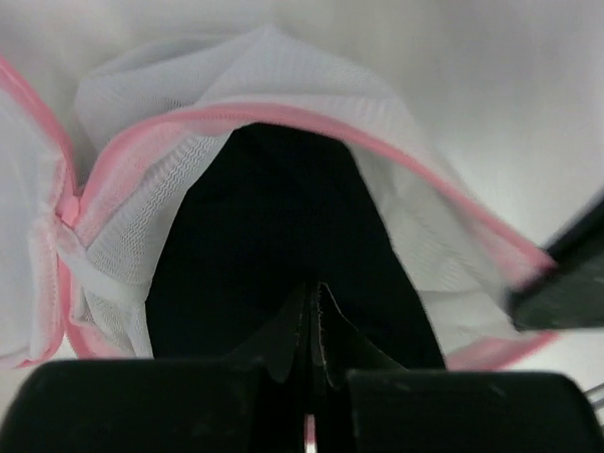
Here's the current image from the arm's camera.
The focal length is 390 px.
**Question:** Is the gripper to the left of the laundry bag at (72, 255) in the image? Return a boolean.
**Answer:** False

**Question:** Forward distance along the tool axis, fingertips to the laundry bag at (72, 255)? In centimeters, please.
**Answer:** 2.1

